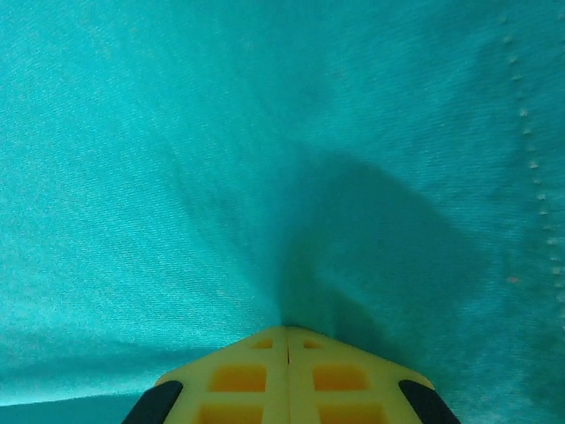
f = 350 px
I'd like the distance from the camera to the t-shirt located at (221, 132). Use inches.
3.2

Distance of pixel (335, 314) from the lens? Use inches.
3.3

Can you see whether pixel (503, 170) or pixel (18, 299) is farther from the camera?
pixel (18, 299)

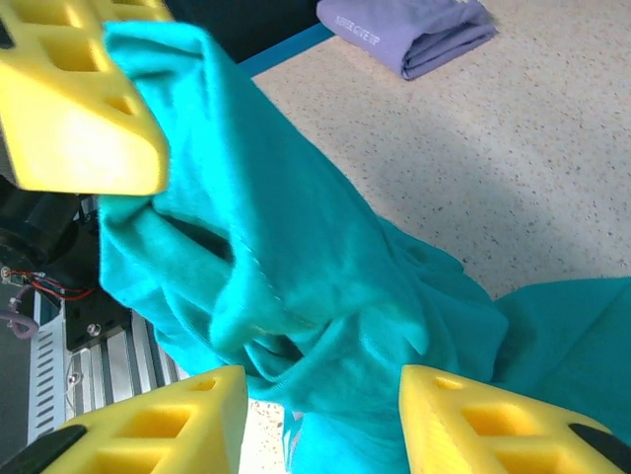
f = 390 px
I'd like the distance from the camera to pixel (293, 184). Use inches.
3.1

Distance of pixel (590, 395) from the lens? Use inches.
10.6

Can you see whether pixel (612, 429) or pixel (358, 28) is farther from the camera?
pixel (358, 28)

